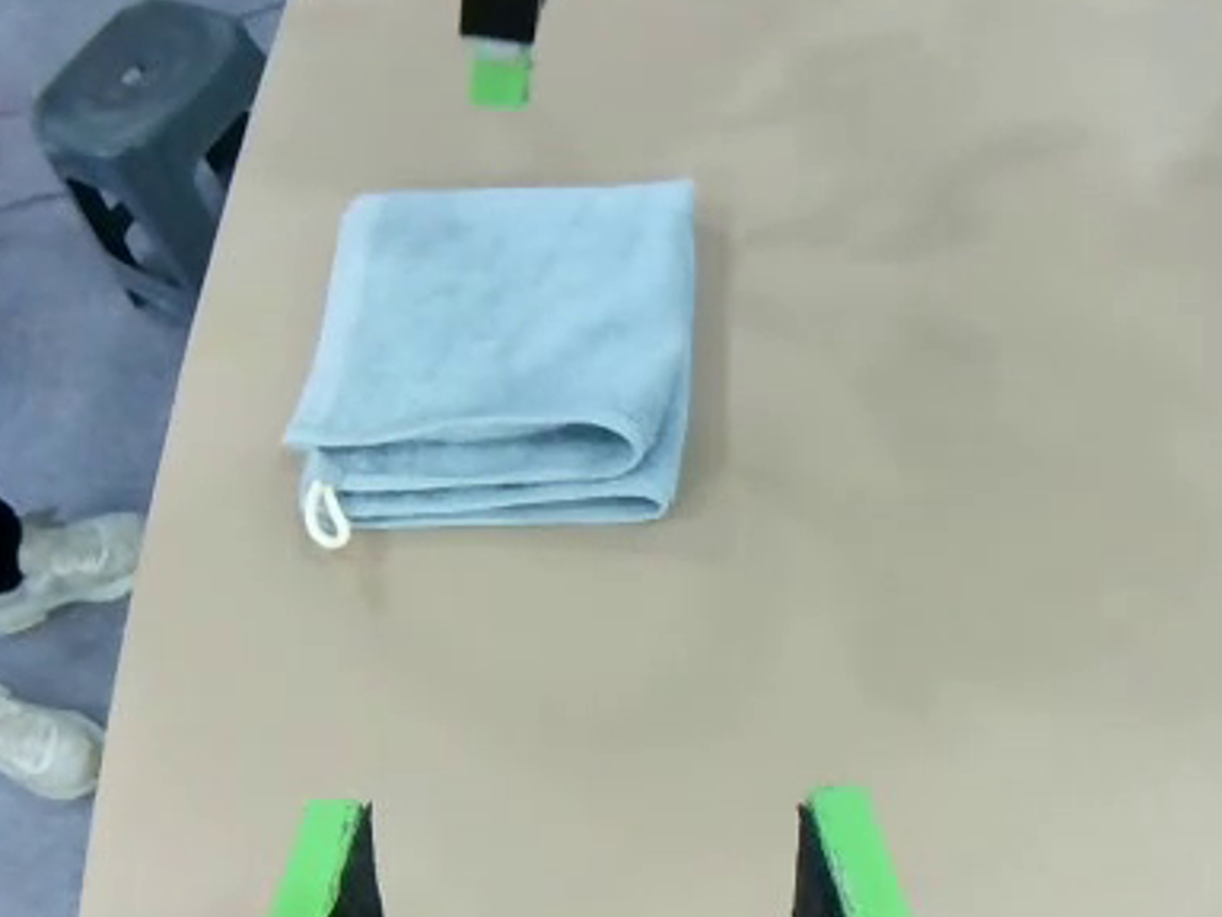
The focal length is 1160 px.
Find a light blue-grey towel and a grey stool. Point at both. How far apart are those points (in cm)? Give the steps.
Light blue-grey towel: at (504, 351), depth ≈ 52.9 cm
Grey stool: at (141, 119), depth ≈ 130.7 cm
Difference across the image ≈ 68.2 cm
Depth difference = 130.7 − 52.9 = 77.8 cm
Total distance = √(difference across the image² + depth difference²) = √(68.2² + 77.8²) = 103.5 cm
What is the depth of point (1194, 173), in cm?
52.2
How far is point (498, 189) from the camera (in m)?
0.563
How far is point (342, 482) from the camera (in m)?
0.512
